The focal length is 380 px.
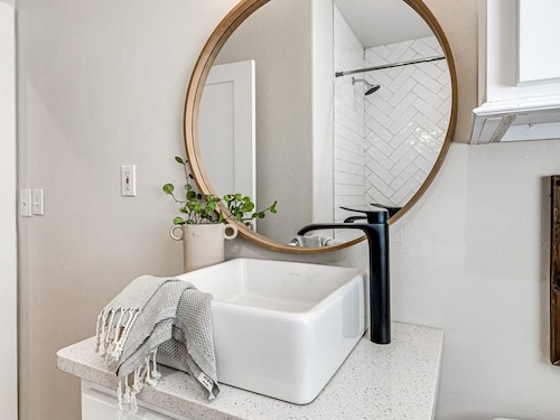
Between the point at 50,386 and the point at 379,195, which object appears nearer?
the point at 379,195

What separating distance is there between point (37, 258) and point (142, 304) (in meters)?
1.28

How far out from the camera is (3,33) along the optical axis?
1.63 m

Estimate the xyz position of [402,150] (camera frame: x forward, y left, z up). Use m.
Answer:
(0.94, -0.30, 0.15)

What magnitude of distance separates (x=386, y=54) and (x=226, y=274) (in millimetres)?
698

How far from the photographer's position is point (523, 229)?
2.72 ft

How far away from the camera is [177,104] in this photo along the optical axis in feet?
4.14

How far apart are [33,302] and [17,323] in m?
0.15

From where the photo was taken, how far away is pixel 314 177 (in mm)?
1061

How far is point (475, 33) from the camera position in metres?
0.86

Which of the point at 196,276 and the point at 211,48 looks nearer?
the point at 196,276

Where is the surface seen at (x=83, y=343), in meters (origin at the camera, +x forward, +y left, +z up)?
(0.83, 0.43, -0.29)

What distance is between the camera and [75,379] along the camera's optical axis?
1530 millimetres

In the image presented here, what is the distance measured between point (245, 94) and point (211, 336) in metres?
0.76

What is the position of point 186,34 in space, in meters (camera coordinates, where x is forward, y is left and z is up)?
(1.24, 0.30, 0.57)

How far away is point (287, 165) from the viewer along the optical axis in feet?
3.61

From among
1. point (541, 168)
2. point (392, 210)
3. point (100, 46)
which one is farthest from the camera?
point (100, 46)

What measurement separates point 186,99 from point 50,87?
2.54 ft

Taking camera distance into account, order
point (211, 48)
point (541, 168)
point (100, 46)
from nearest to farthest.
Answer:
point (541, 168) → point (211, 48) → point (100, 46)

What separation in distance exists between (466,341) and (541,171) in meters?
0.40

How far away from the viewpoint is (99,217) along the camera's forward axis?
144cm

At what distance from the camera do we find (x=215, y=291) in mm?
975

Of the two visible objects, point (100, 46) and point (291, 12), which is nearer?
point (291, 12)
